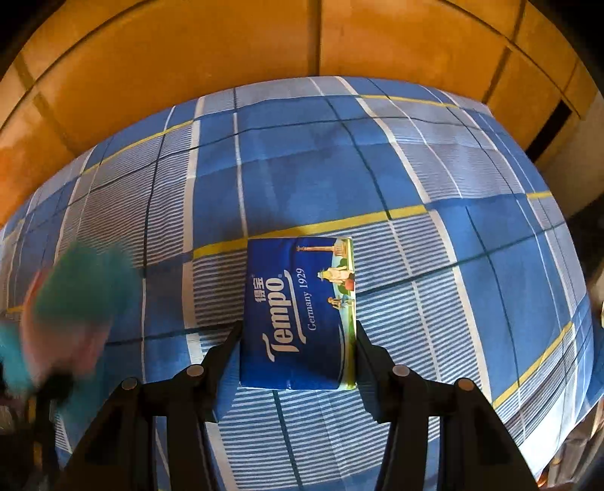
What's the distance from my viewpoint to the blue tissue pack? Answer can't see it if you can't see it. 9.9 centimeters.
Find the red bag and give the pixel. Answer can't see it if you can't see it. can't see it
